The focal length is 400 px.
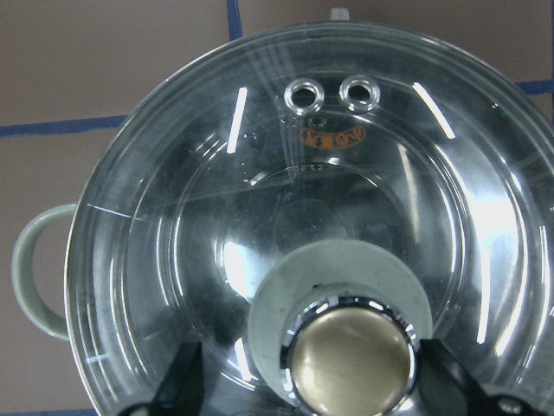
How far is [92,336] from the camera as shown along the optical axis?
181mm

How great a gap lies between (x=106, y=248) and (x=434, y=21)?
0.894ft

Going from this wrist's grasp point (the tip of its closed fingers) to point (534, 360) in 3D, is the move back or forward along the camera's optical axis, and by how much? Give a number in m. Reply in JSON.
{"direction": "forward", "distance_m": 0.028}

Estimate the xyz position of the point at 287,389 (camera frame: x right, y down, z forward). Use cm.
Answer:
(0.2, 5.9, 12.7)

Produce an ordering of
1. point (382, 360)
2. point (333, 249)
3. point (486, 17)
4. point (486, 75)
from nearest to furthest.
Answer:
point (382, 360)
point (333, 249)
point (486, 75)
point (486, 17)

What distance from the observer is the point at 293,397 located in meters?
0.127

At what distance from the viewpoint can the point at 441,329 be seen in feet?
0.728

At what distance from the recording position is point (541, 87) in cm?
29.9

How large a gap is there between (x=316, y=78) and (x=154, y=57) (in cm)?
17.3

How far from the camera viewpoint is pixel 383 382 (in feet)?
0.401

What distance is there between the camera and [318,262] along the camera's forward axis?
0.145 metres

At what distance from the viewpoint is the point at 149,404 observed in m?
0.108

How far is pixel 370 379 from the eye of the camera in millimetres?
122

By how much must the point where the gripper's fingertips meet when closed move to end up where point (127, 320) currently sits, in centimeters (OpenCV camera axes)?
(-8.4, -0.5, 3.1)

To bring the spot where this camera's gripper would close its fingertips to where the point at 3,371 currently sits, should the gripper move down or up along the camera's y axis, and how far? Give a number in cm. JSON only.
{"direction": "down", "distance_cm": 7.8}

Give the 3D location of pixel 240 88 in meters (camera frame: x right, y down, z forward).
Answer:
(-0.019, -0.053, 0.182)

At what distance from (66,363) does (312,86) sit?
0.303m

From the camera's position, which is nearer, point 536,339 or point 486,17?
point 536,339

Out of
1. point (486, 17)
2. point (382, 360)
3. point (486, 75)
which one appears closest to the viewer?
point (382, 360)

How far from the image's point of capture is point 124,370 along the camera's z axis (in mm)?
187

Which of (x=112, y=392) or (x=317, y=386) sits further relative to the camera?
(x=112, y=392)

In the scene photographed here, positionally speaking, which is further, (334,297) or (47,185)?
(47,185)

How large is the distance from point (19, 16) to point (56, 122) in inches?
3.30

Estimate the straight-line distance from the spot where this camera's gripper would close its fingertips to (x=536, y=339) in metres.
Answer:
0.113

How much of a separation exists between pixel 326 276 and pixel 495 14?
0.267 meters

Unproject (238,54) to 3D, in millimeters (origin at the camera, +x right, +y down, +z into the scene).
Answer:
(-19, -65, 172)

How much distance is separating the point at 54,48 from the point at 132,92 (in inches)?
2.68
